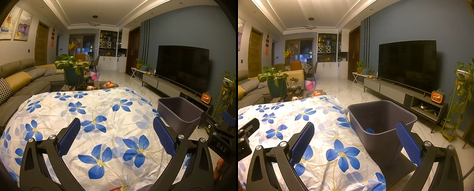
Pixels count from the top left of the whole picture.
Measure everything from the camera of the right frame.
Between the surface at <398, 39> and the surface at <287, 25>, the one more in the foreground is the surface at <398, 39>.
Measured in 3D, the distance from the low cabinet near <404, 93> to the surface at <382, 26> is 1.91 meters.
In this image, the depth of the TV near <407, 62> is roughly 1.54 meters.
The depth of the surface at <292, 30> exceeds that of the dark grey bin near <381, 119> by 2.83 meters.
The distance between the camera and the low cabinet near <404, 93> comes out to 1.44 meters.
